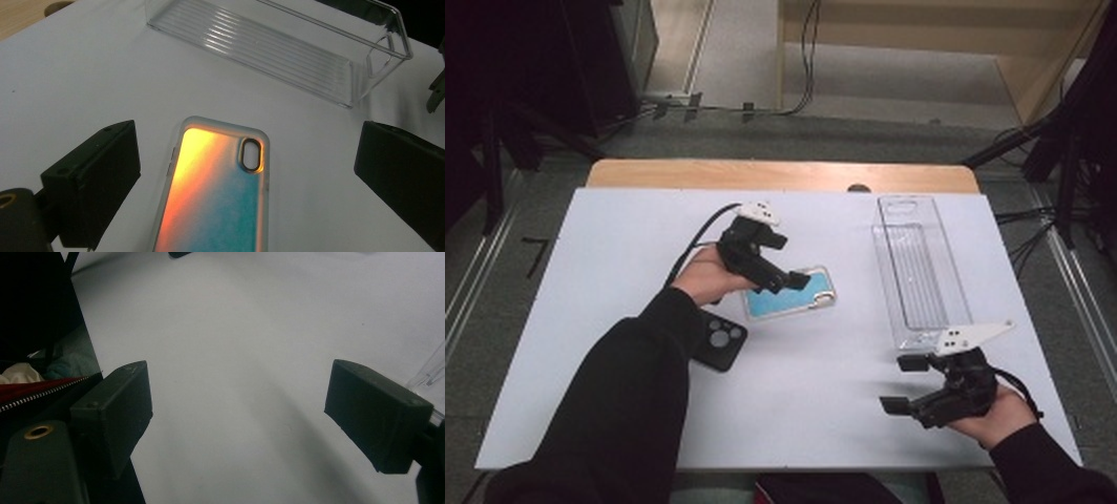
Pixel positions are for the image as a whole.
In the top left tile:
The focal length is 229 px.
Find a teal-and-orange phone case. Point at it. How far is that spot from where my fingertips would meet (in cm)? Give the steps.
Where the fingertips would meet: pixel (242, 130), depth ≈ 11.2 cm
Teal-and-orange phone case: pixel (216, 193), depth ≈ 16.7 cm
Forward = object depth - fingertip depth = 16.7 - 11.2 = 5.5 cm
Right of the fingertips ≈ -1.5 cm
Down from the fingertips ≈ 4.8 cm
Distance = sqrt(forward^2 + right^2 + down^2) = sqrt(5.5^2 + (-1.5)^2 + 4.8^2) = 7.5 cm
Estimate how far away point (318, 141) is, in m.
0.214
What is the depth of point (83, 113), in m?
0.180
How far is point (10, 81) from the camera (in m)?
0.182
